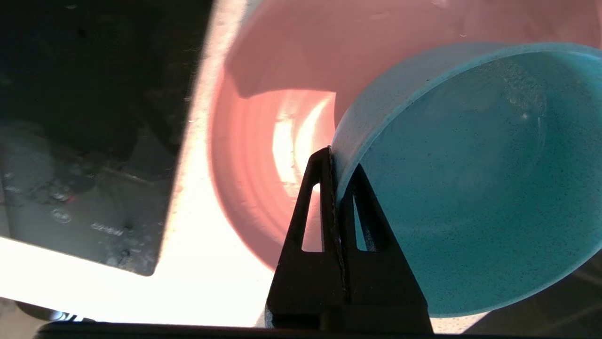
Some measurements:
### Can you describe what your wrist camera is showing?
Black gripper fingers hold the rim of an empty blue dish above a larger pink dish on a pale surface, with a glossy black panel to the left.

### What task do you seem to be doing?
Moving a blue dish over a pink one

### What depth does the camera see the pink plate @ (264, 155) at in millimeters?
181 millimeters.

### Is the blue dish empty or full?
Empty

